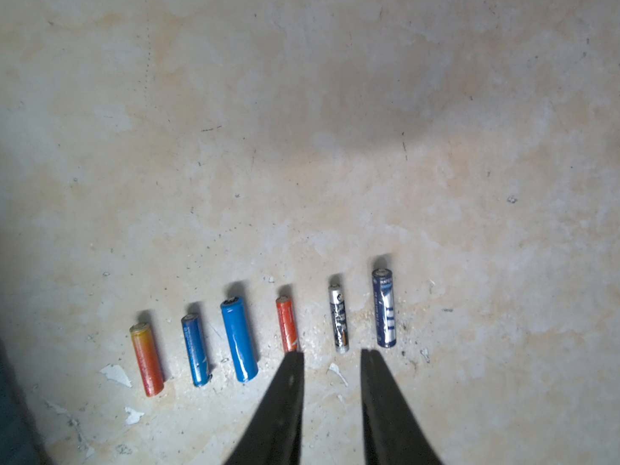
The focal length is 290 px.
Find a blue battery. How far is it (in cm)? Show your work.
Pixel: (233, 315)
Endpoints: (230, 298), (248, 380)
Size in pixels = √((248 - 230)² + (380 - 298)²) = 84 px
Physical size ≈ 5.1 cm
Distance from the camera = focal length · physical size / size in pixels = 290 · 5.1 / 84 = 17.6 cm
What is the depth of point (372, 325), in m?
0.202
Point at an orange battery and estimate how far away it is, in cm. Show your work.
Pixel: (140, 331)
Endpoints: (138, 323), (156, 393)
Size in pixels = √((156 - 138)² + (393 - 323)²) = 72 px
Physical size ≈ 4.3 cm
Distance from the camera = focal length · physical size / size in pixels = 290 · 4.3 / 72 = 17.3 cm
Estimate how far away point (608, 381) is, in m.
0.228
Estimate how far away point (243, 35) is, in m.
0.174
